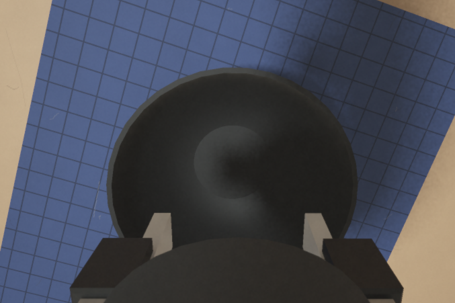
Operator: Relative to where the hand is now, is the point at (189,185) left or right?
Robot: left
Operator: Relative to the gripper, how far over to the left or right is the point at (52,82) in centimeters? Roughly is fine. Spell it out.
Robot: fourteen centimetres left
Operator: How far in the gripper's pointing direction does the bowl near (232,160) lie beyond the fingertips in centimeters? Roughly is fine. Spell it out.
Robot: twelve centimetres
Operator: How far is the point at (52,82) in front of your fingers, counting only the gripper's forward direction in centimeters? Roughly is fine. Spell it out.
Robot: twelve centimetres
